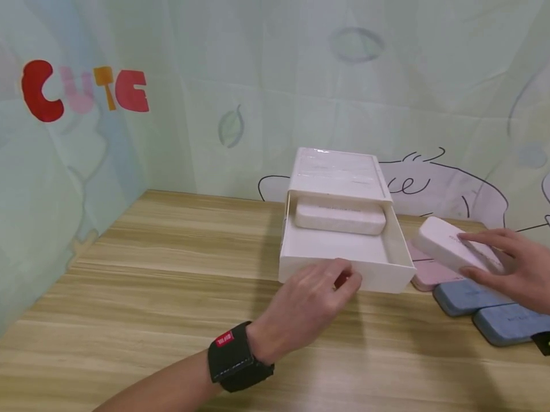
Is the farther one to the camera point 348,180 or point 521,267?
point 348,180

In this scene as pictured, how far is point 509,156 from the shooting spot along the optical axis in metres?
0.65

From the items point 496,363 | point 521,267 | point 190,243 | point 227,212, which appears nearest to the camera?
point 521,267

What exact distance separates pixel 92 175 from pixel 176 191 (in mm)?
234

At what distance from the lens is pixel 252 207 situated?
0.76 metres

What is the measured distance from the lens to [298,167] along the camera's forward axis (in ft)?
1.85

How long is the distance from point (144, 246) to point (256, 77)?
48.2cm

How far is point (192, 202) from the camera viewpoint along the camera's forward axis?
0.76 metres

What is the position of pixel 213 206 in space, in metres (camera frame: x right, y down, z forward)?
(-0.161, 0.001, 0.751)

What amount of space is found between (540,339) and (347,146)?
0.53m

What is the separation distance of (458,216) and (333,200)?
0.52 metres

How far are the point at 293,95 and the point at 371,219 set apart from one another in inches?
14.38

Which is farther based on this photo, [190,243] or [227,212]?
[227,212]

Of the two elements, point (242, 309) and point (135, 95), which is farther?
point (135, 95)

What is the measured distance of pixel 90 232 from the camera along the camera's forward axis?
0.63 metres

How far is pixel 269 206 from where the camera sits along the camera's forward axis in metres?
0.76

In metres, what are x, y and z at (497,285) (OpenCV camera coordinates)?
(0.279, 0.111, 0.335)

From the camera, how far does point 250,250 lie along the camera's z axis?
2.129ft

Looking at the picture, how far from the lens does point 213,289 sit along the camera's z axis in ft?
1.80

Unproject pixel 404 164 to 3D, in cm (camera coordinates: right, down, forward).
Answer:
(33.8, -11.9, 71.2)

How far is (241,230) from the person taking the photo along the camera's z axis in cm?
69.5

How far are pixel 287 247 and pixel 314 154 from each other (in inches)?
10.18

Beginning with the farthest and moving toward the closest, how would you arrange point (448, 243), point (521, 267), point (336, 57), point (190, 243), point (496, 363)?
point (190, 243) > point (336, 57) > point (496, 363) > point (448, 243) > point (521, 267)
